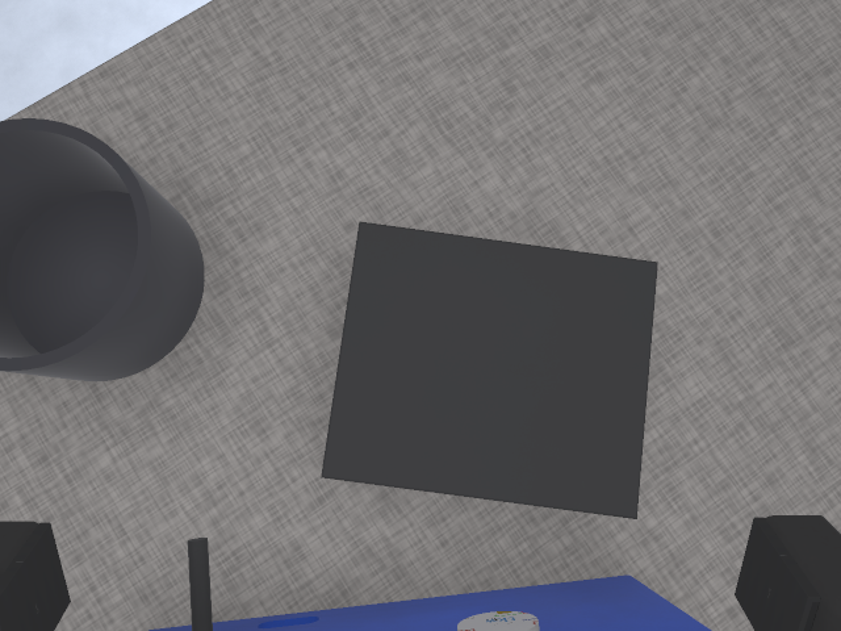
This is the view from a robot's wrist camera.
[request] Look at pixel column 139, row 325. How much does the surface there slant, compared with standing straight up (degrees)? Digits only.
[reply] 0
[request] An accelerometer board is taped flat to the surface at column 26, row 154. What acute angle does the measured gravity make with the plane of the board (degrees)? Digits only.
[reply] 0
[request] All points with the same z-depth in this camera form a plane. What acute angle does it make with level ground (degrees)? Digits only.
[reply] 9
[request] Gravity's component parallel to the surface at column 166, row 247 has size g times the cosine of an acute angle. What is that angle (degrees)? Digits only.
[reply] 0
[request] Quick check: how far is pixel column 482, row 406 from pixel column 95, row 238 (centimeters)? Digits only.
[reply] 20.4
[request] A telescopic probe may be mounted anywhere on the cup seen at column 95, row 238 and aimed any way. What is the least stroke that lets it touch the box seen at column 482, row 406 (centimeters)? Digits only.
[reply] 7.4
